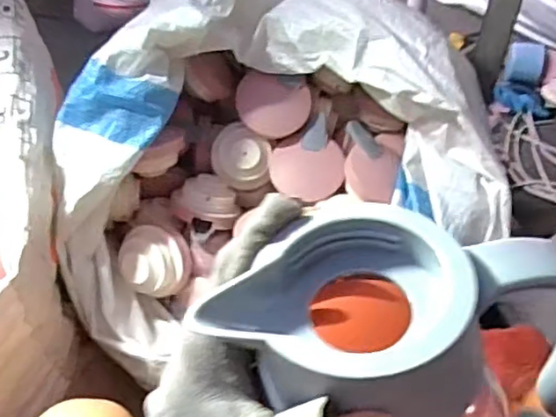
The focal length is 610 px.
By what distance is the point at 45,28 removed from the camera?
4.827 ft

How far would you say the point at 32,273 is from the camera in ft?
1.707

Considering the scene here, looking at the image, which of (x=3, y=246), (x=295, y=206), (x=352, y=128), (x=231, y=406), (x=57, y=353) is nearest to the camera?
(x=231, y=406)

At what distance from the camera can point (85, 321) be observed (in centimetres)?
62.8

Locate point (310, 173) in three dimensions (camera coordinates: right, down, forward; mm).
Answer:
(39, -41, 721)

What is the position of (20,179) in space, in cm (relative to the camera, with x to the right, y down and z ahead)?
(-23.0, -2.6, 53.8)

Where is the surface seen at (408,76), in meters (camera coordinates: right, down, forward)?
(0.130, -0.131, 0.613)

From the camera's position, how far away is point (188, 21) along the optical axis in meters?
0.619

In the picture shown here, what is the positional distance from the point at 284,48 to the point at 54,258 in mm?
333

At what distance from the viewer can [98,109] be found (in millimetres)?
617

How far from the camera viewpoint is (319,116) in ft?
2.407

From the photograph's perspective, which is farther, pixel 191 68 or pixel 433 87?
pixel 191 68

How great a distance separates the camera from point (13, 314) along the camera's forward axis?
491 millimetres

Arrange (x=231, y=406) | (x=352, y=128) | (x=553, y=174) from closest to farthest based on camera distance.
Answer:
(x=231, y=406)
(x=352, y=128)
(x=553, y=174)

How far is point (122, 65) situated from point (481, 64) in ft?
1.239

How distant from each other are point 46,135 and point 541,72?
121.9 cm

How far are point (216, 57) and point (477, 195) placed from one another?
342mm

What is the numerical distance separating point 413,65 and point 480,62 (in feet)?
0.319

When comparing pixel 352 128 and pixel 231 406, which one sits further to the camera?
pixel 352 128

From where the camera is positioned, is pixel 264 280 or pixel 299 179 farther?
pixel 299 179

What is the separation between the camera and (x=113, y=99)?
2.020 feet

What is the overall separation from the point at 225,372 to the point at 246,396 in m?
0.013

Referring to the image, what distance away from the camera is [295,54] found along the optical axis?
67.0 cm
